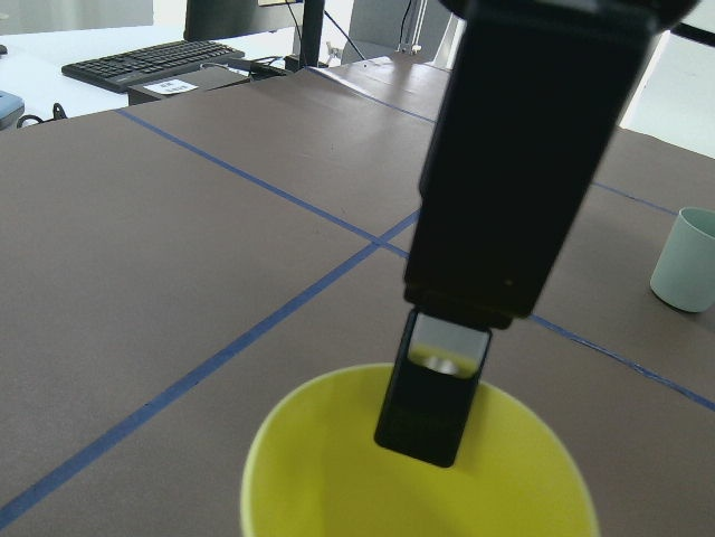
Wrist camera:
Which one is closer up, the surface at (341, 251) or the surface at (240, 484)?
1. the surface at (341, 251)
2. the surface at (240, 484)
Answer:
2. the surface at (240, 484)
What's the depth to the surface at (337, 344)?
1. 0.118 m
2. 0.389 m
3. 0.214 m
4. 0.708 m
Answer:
2. 0.389 m
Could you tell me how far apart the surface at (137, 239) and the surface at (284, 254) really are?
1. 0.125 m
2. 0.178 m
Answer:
1. 0.125 m
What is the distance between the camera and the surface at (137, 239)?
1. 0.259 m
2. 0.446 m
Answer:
2. 0.446 m
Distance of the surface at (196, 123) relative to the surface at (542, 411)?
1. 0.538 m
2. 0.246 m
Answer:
1. 0.538 m
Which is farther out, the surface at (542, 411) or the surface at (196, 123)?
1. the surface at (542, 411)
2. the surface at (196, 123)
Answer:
2. the surface at (196, 123)
